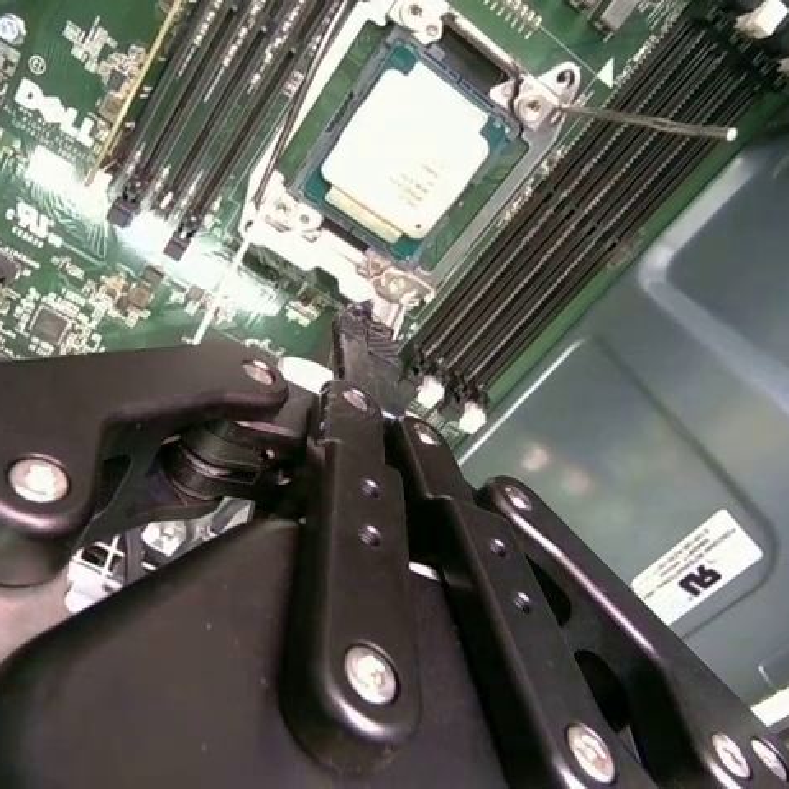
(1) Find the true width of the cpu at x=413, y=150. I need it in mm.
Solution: Looks like 43 mm.
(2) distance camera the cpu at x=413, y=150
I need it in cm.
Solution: About 20.4 cm.
